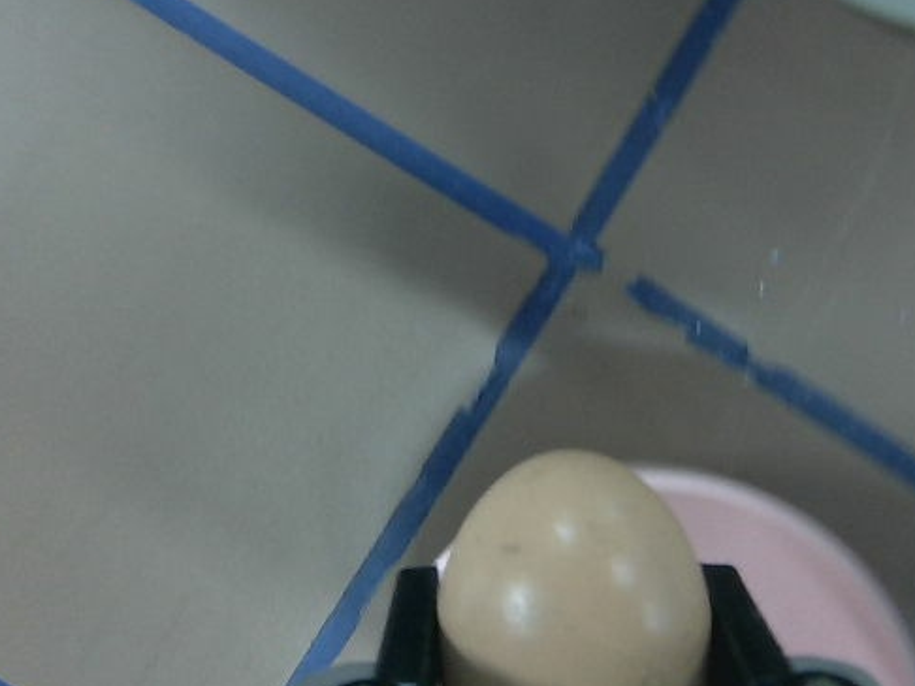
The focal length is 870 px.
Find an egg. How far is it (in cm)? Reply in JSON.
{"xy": [573, 602], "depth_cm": 12.1}
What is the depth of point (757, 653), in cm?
12.7
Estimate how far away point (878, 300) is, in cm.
29.4
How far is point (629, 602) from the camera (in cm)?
12.3
